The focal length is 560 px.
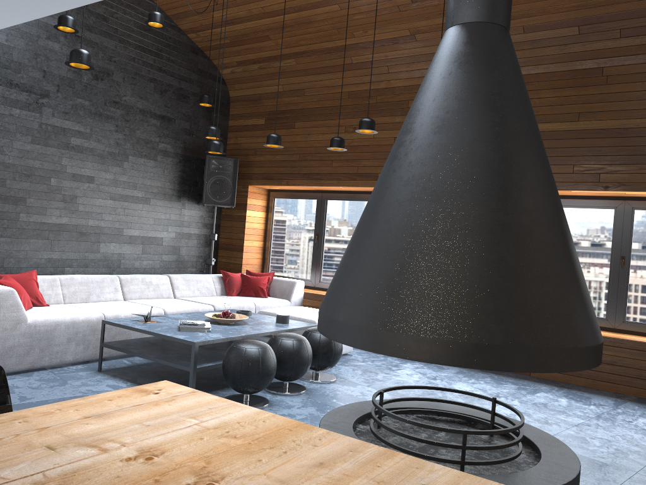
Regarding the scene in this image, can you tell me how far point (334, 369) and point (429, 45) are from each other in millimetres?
3786

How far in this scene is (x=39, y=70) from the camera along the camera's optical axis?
603 cm

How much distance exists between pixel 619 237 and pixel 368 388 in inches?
126

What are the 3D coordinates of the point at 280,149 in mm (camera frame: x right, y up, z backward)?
(-600, 1294, -7880)

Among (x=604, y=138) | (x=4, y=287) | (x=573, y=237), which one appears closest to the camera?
(x=4, y=287)

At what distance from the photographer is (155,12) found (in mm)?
5588

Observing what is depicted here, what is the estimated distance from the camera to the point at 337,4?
20.7 feet

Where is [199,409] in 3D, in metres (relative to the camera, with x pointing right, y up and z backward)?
(-0.36, -0.49, -1.62)

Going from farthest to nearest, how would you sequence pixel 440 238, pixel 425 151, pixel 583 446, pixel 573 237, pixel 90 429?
1. pixel 573 237
2. pixel 583 446
3. pixel 425 151
4. pixel 440 238
5. pixel 90 429

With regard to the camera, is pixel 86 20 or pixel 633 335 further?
pixel 86 20

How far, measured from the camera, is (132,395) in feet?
5.61

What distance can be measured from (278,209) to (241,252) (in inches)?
33.9

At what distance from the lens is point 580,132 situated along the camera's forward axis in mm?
5705

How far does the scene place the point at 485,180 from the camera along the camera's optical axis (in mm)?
2091

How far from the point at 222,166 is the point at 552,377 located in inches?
196

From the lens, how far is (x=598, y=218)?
6006 mm

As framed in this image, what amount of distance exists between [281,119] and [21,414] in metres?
6.79

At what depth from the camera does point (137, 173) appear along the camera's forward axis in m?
7.17

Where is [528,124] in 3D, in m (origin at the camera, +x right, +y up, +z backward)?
(0.82, 0.47, -2.25)

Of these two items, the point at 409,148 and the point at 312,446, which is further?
the point at 409,148

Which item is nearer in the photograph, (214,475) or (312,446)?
(214,475)

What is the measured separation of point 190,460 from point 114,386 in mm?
3350

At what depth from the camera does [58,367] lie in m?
4.69
